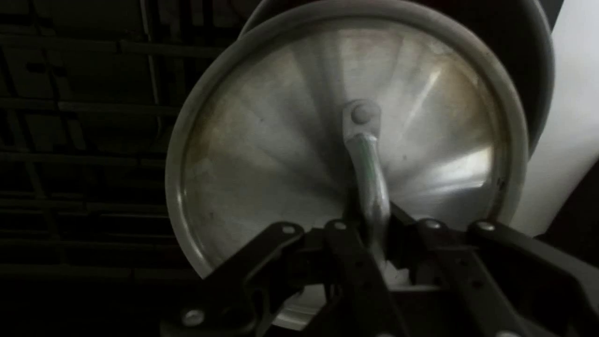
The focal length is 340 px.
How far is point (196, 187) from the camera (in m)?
0.186
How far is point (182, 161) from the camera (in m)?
0.180
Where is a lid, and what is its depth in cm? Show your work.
Location: (259, 172)
Edge pixels: (168, 156), (516, 93)
Span in pixels = √((516 - 168)² + (156 - 93)²) = 354 px
Real span ≈ 17.7 cm
Depth = focal length · real span / span in pixels = 340 · 17.7 / 354 = 17.0 cm
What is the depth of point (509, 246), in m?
0.112
